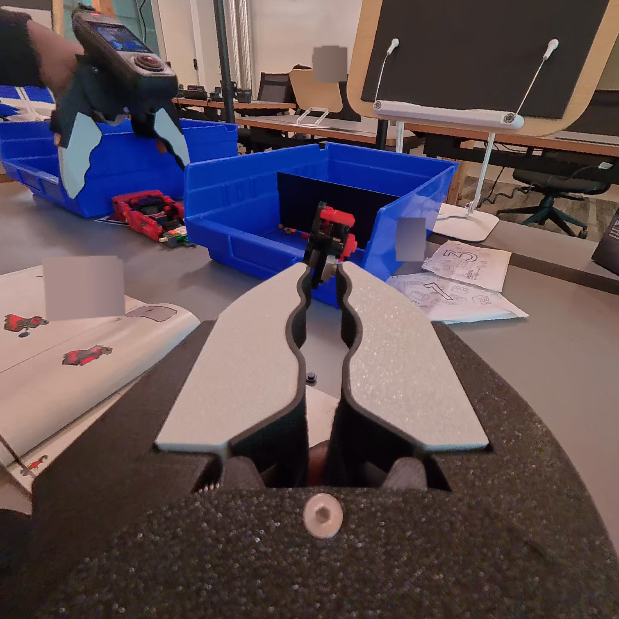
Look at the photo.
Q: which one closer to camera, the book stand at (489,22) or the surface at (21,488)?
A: the surface at (21,488)
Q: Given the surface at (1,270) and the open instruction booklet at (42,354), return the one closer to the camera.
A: the open instruction booklet at (42,354)
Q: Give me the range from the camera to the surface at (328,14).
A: approx. 160.9 inches
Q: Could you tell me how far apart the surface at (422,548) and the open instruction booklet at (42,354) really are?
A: approx. 11.0 inches
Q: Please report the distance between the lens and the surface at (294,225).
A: approx. 17.7 inches
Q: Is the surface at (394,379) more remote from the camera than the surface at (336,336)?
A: no
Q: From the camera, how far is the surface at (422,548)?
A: approx. 1.9 inches
